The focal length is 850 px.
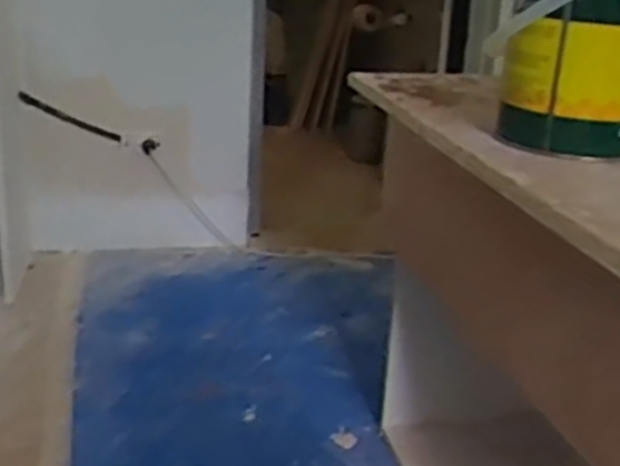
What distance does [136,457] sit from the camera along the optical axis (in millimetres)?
1444

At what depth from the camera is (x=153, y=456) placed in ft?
4.777

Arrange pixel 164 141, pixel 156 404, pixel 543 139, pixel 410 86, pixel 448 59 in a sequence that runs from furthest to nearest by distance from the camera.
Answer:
pixel 448 59 → pixel 164 141 → pixel 156 404 → pixel 410 86 → pixel 543 139

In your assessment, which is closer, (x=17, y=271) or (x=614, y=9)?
(x=614, y=9)

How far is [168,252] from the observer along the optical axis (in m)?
2.482

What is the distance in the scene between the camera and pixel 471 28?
2674 millimetres

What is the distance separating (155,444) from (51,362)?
0.423 meters

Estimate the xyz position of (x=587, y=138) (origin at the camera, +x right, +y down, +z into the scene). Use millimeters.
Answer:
(284, -96, 875)

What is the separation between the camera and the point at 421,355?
4.857ft

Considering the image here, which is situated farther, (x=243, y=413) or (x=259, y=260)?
(x=259, y=260)

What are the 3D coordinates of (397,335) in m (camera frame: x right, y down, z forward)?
(0.154, 0.179, 1.499)

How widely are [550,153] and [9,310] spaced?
1512 millimetres

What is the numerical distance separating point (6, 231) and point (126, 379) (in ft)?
2.015

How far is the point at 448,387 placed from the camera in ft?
4.816

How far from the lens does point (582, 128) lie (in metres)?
0.868

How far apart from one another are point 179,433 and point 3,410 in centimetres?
32.1

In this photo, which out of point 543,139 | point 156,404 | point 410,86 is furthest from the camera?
point 156,404

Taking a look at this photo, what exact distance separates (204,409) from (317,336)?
0.428 m

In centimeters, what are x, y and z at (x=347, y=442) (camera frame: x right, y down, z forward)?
(6.8, 37.5, 153.4)

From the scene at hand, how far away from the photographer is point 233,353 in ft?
6.169

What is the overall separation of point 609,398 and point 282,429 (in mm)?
950

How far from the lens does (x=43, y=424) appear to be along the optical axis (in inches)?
59.50
